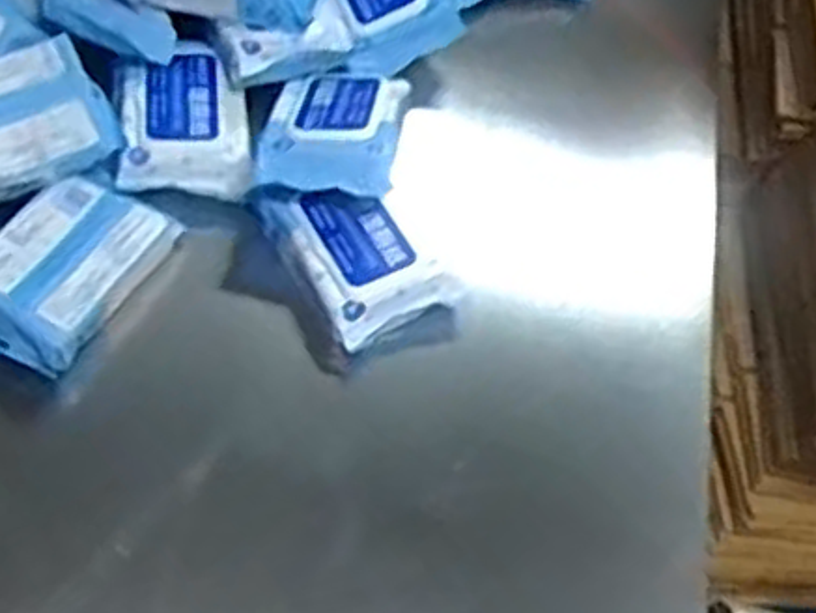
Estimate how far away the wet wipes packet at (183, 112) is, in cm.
94.2
